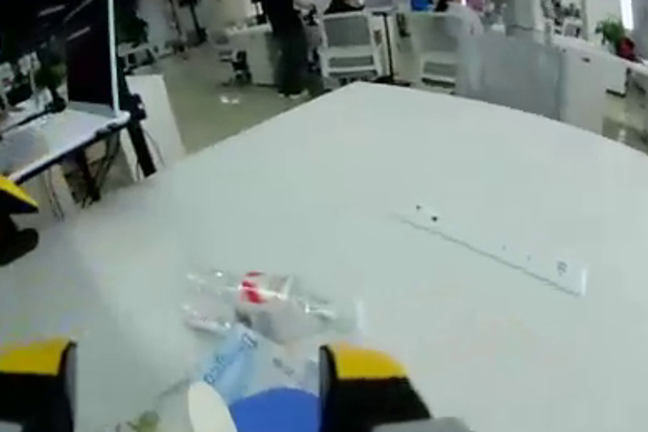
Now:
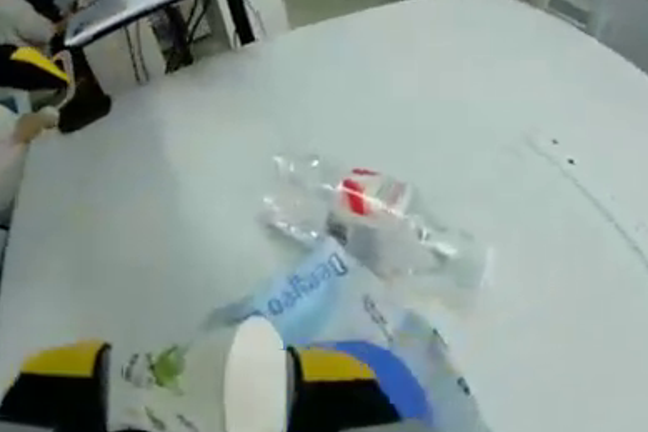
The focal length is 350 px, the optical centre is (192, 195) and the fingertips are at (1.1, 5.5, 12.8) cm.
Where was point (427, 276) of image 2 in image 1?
[316, 334]
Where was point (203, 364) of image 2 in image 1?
[171, 415]
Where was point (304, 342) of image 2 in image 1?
[237, 398]
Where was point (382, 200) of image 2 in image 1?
[271, 290]
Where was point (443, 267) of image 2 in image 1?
[327, 326]
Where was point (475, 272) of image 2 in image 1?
[351, 323]
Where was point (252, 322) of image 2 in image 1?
[197, 385]
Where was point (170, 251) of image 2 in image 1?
[115, 356]
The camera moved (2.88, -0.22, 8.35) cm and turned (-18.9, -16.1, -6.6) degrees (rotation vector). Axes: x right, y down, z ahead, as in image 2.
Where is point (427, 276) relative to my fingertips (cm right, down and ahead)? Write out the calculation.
Same point in image 1: (316, 334)
Lens distortion: too large to triangulate
Depth by eye ≈ 19.4 cm
Right of the camera ≈ 15.9 cm
Down from the camera ≈ 5.5 cm
Offset = (right, down, depth) - fingertips = (15.9, 5.5, 19.4) - (1.1, 5.5, 12.8) = (14.8, 0.0, 6.6) cm
Between the fingers? no
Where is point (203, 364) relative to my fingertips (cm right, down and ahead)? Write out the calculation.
Same point in image 1: (171, 415)
Lens distortion: too large to triangulate
Depth by eye ≈ 14.0 cm
Right of the camera ≈ 0.4 cm
Down from the camera ≈ 7.4 cm
Offset = (right, down, depth) - fingertips = (0.4, 7.4, 14.0) - (1.1, 5.5, 12.8) = (-0.7, 1.9, 1.2) cm
Between the fingers? no
